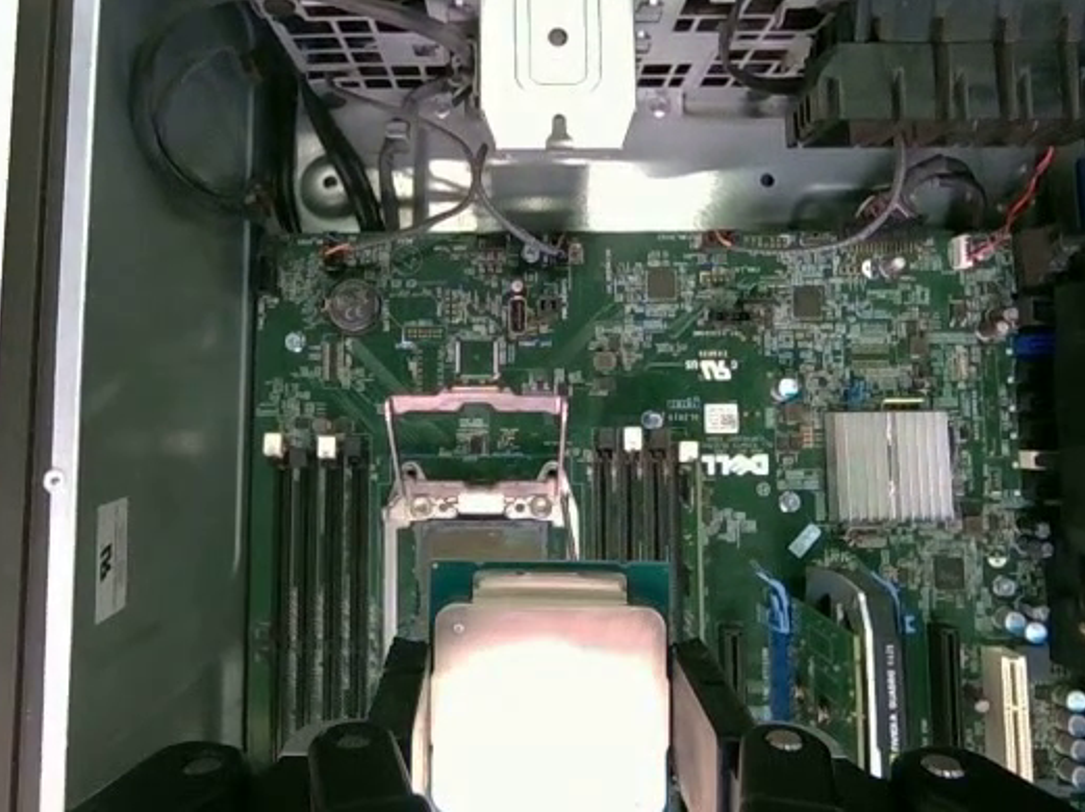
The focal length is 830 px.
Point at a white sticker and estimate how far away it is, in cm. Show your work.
Pixel: (113, 565)
Endpoints: (110, 617), (113, 501)
Span in pixels = √((113 − 110)² + (617 − 501)²) = 116 px
Physical span ≈ 3.0 cm
Distance = focal length × physical span / span in pixels = 830 × 3.0 / 116 = 21.5 cm
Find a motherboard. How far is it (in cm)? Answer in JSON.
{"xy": [750, 354], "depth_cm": 32.7}
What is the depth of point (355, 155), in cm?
35.1
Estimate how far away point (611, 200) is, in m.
0.348
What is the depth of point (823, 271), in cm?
33.0
